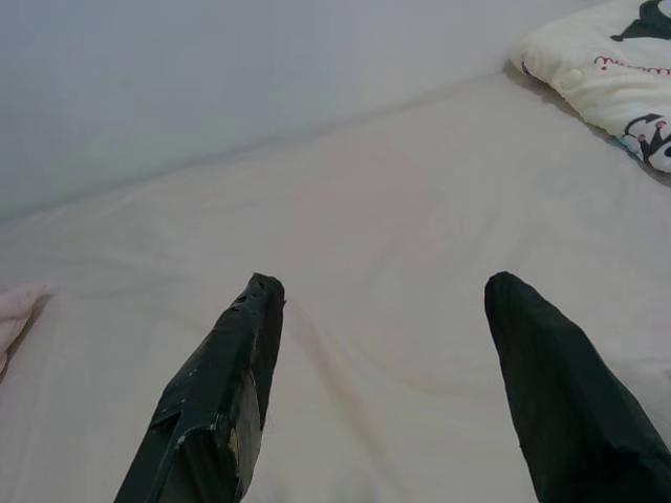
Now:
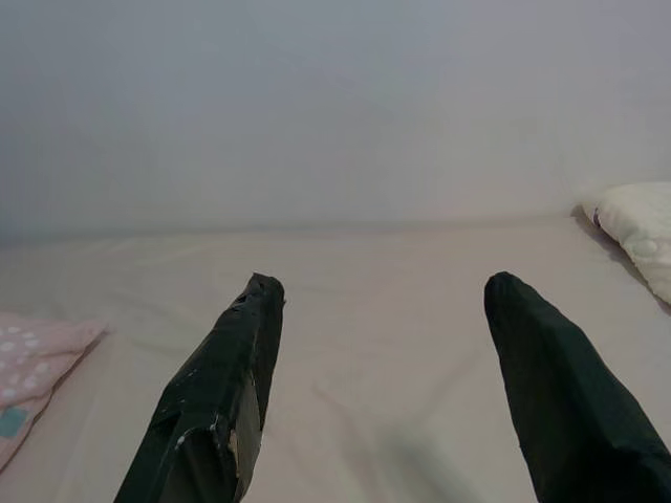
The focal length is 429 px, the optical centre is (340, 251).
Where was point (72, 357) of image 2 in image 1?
[17, 323]
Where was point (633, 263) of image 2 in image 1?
[563, 98]
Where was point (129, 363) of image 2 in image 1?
[78, 314]
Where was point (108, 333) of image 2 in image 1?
[51, 295]
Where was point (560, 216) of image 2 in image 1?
[491, 74]
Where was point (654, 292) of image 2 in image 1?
[586, 121]
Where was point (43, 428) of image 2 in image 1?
[4, 391]
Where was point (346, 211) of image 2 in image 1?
[271, 122]
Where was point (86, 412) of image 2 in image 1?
[43, 367]
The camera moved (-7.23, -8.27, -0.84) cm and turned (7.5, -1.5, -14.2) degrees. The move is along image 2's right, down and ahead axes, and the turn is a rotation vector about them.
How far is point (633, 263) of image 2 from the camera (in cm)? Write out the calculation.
In image 1: (563, 98)
Lens distortion: small
Corrected for the turn = (563, 98) rotated by (-7.5, 1.5, 14.2) degrees = (594, 215)
Disparity in y = 215 - 263 = -48 px
Pixels from centre = 215 - 251 = -36 px
Depth = (focal length * move down - pixels from centre * move ahead) / disparity = (429 * (-8.27) - (-36) * (-0.84)) / (-48) = (-3547.83 - 30.24) / (-48) = -3578.07 / (-48) = 74.5 cm
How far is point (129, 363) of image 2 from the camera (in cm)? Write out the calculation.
In image 1: (78, 314)
Lens distortion: small
Corrected for the turn = (78, 314) rotated by (-7.5, 1.5, 14.2) degrees = (74, 305)
Disparity in y = 305 - 363 = -58 px
Pixels from centre = 305 - 251 = 54 px
Depth = (focal length * move down - pixels from centre * move ahead) / disparity = (429 * (-8.27) - 54 * (-0.84)) / (-58) = (-3547.83 - (-45.36)) / (-58) = -3502.47 / (-58) = 60.4 cm
